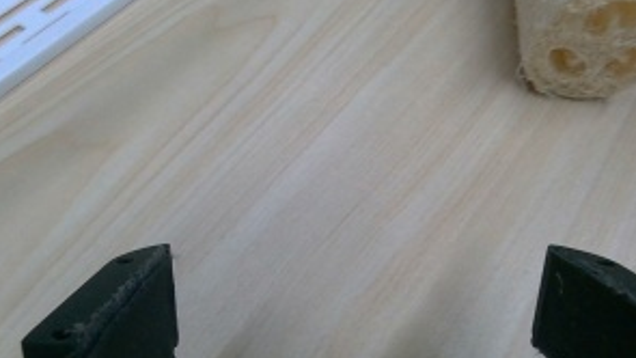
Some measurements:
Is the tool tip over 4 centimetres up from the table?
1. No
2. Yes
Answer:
1
